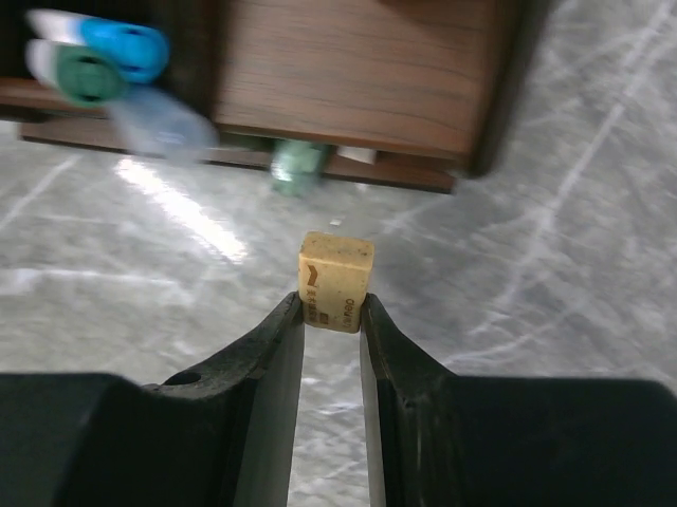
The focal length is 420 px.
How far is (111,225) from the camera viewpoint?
210 millimetres

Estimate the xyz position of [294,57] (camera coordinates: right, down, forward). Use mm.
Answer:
(-13, -50, 107)

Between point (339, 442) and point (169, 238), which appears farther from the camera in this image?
point (339, 442)

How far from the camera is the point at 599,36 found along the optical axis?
181 millimetres

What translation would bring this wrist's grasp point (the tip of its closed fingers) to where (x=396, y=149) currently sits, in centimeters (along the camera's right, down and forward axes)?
(1.9, -4.6, -3.6)

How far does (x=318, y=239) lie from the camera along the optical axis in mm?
130

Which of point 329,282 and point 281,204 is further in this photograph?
point 281,204

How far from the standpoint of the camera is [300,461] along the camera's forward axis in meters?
0.23

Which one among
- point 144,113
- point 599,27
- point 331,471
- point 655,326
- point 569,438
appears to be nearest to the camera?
point 569,438

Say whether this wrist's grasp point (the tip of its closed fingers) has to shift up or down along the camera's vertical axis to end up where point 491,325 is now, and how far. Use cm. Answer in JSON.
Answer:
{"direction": "down", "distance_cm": 2.0}

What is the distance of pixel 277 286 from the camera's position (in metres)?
0.21

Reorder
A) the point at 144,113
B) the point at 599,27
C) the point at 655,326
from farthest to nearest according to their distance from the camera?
the point at 655,326, the point at 599,27, the point at 144,113

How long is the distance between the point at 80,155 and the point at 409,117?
0.17 metres

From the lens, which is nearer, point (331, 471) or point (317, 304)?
point (317, 304)

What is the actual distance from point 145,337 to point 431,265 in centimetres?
15.6

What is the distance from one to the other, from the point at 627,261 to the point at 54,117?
27.7cm

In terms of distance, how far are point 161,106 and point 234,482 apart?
7.7cm

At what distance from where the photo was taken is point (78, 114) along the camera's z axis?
0.17m

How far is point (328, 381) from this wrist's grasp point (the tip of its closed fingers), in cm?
9.1

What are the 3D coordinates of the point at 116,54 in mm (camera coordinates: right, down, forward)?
(-51, -43, 91)

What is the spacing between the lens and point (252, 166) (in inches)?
7.31

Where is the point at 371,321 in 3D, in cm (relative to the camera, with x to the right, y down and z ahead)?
(0.7, 1.9, 11.3)

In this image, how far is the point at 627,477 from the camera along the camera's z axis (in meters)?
0.03

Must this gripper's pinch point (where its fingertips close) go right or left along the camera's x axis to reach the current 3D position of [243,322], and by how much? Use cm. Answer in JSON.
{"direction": "left", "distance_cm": 4.9}

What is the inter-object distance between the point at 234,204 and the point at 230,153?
1.25 inches

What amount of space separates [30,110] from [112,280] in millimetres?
87

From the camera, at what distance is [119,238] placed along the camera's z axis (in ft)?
0.69
